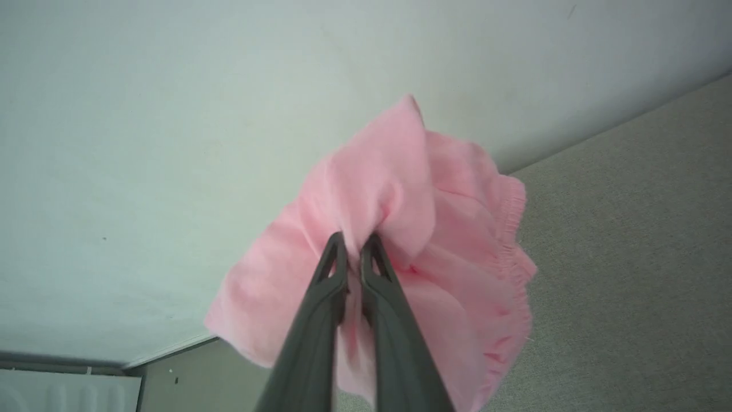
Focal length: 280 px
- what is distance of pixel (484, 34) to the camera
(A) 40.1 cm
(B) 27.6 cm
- (B)
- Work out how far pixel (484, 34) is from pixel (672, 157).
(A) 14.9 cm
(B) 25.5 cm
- (B)
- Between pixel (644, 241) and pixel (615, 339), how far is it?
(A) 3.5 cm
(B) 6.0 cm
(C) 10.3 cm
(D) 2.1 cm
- (C)
